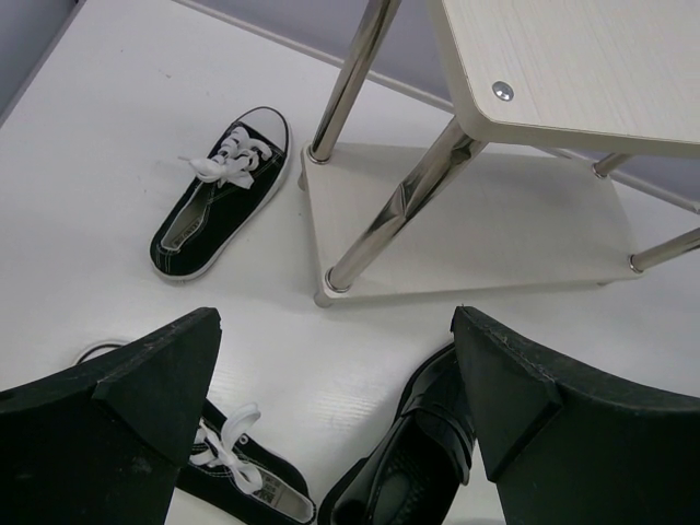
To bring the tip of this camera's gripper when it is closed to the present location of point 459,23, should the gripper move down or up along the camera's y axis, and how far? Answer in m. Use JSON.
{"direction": "up", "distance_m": 0.143}

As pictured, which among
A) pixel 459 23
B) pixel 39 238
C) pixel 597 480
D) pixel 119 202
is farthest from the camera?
pixel 119 202

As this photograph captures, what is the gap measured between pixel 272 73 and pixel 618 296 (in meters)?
0.630

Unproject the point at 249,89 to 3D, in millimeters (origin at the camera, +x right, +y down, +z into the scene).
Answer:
(-143, -248, 589)

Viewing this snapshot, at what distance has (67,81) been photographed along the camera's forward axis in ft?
1.671

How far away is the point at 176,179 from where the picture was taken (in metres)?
0.508

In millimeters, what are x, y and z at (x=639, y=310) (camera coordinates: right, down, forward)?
(457, 66, 677)

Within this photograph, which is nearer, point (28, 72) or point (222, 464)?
point (222, 464)

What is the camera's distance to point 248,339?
0.469 metres

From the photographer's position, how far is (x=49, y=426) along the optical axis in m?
0.068

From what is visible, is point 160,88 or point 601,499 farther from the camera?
point 160,88

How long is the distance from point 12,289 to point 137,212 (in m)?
0.139

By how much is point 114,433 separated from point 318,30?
675 millimetres

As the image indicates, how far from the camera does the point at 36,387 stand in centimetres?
8.0

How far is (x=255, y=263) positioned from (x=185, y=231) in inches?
3.75

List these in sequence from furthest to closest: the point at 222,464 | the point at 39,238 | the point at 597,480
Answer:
the point at 39,238 > the point at 222,464 > the point at 597,480

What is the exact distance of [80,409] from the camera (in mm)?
75

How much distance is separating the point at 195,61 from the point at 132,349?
58.4 centimetres

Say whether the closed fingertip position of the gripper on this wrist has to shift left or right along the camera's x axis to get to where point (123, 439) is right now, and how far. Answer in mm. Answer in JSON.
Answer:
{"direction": "left", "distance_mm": 42}

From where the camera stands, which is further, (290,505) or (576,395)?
(290,505)

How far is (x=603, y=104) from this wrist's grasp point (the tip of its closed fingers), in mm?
201

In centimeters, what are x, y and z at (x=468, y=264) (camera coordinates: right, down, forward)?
(14.1, -0.6, 52.2)

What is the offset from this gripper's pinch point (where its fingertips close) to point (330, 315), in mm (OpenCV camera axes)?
(-21, 39, 360)

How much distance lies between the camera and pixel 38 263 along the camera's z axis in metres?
0.430

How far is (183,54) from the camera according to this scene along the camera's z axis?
22.68 inches

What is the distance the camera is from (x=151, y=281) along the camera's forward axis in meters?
0.458

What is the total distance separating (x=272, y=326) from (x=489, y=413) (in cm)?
39.0
